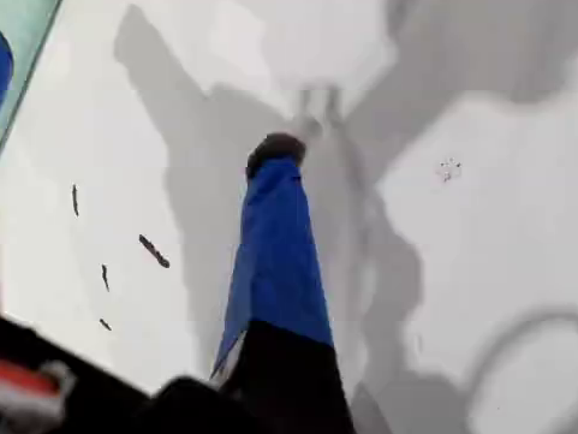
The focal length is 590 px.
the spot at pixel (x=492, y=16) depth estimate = 17.2 centimeters
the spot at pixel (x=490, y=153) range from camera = 18.1 centimeters
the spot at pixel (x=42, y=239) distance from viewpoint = 27.5 centimeters
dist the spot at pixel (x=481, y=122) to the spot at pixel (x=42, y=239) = 20.3 centimeters
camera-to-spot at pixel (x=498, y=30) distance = 17.2 centimeters
